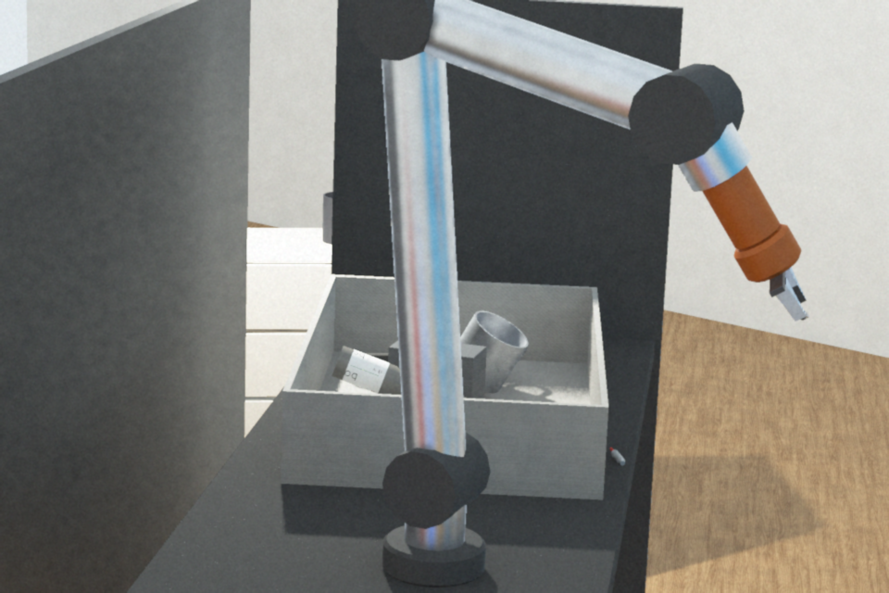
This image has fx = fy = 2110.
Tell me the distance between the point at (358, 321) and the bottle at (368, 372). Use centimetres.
41 centimetres
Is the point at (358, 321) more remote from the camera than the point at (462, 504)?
Yes
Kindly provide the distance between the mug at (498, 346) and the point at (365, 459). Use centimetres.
42 centimetres
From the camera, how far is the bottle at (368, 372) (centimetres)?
277 centimetres
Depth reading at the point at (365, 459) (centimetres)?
261 centimetres
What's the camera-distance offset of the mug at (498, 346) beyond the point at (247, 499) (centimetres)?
40 centimetres
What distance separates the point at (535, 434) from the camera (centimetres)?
259 centimetres
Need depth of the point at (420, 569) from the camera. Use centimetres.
230 centimetres
